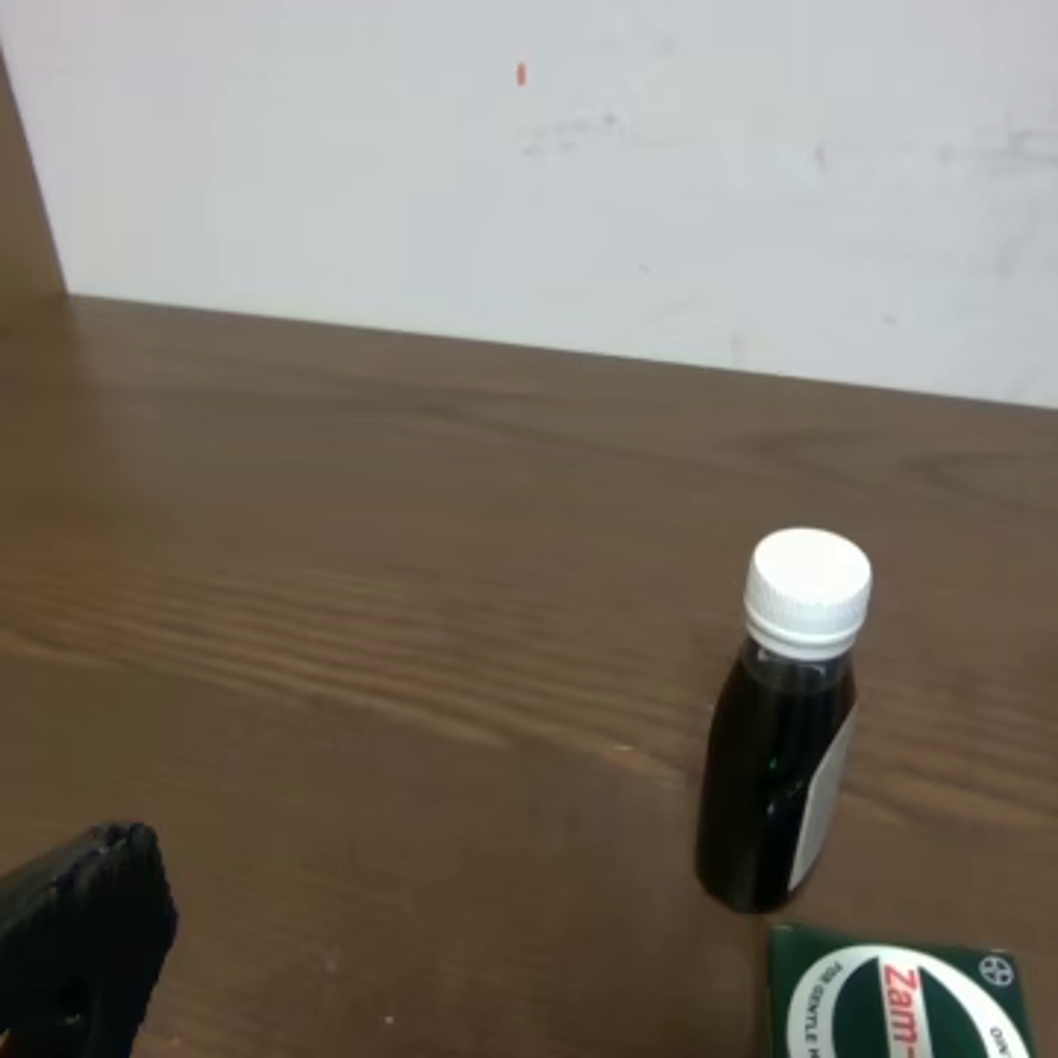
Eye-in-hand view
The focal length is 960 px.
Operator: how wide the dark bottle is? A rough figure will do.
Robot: ~4 centimeters
